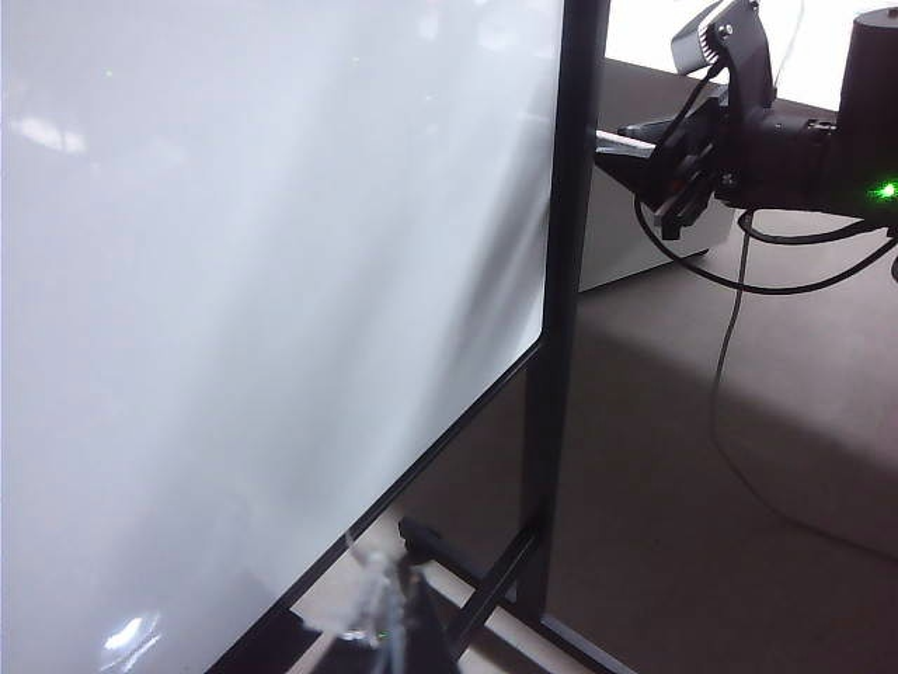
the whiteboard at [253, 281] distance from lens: 29.0 centimetres
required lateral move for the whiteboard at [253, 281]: left
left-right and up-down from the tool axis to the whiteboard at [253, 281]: left 8.7 centimetres, down 3.9 centimetres
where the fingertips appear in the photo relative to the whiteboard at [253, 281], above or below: below
